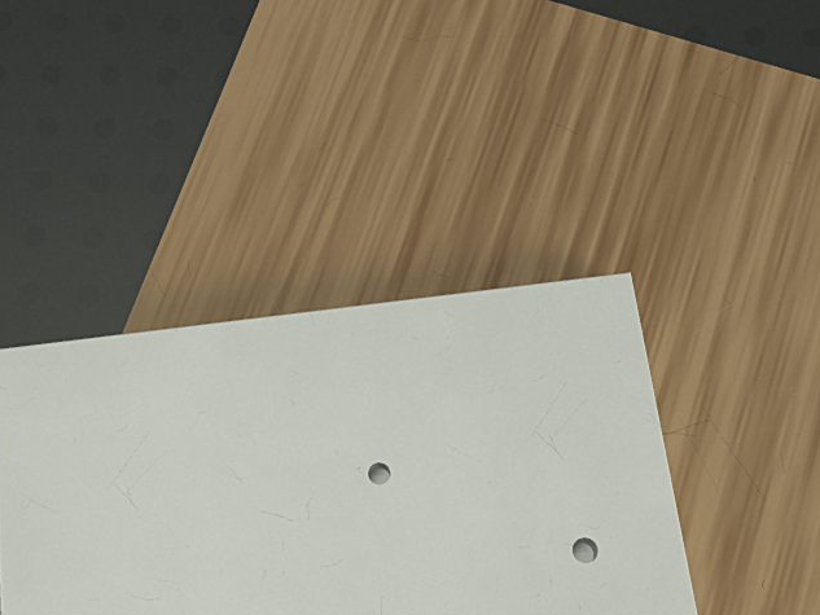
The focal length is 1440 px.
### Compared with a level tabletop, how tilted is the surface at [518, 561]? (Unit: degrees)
0

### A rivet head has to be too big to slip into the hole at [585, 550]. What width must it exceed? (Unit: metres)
0.008

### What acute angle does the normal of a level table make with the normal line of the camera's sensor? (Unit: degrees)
18

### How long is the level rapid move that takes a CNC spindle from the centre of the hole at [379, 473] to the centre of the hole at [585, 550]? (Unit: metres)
0.065

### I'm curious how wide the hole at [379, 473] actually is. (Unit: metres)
0.007

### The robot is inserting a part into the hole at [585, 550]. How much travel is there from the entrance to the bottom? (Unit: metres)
0.009

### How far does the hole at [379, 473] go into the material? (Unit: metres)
0.008

